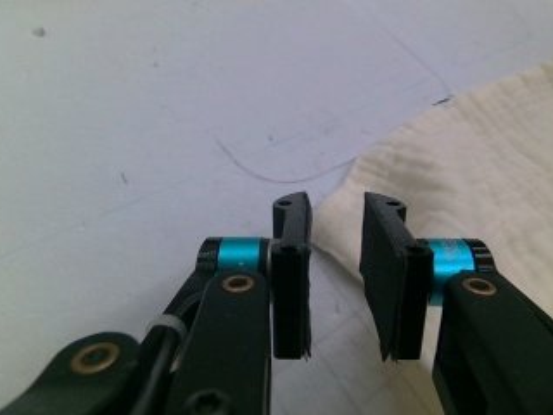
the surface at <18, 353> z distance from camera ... 4 inches
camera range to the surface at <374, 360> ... 5 inches
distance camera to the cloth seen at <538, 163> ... 8 inches
